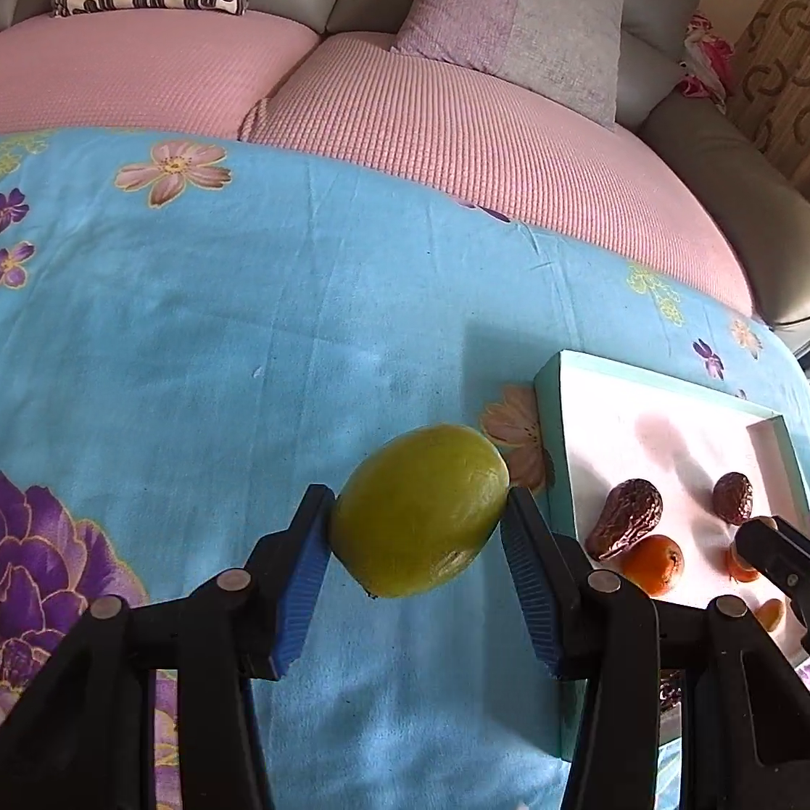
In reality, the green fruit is forty-eight millimetres wide.
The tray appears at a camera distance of two hundred seventy-six millimetres.
